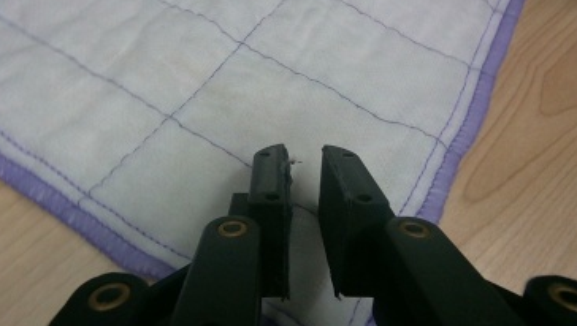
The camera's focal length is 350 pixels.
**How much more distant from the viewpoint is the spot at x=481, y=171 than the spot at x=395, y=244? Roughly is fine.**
6cm

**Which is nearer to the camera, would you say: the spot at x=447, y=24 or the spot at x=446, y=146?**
the spot at x=446, y=146

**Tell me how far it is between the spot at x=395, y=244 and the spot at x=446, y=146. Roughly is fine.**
8cm

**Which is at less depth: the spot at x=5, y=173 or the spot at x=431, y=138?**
the spot at x=5, y=173

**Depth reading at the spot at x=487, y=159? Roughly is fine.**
13cm

